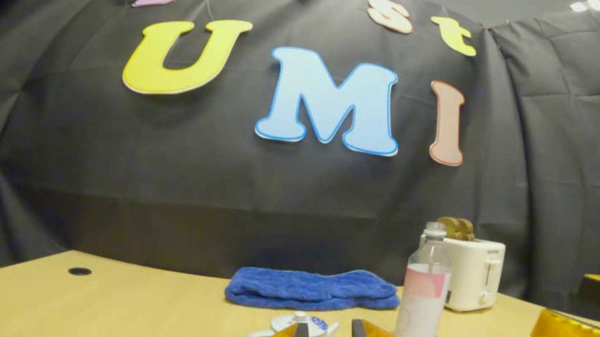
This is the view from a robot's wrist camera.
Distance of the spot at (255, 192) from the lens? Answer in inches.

24.4 in

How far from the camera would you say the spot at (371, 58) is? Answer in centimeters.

75.1 cm

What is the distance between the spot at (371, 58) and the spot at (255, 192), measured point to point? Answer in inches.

22.4 in

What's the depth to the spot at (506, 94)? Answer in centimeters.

76.5 cm

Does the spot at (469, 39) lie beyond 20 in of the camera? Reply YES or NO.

YES

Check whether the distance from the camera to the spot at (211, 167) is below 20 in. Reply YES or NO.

NO

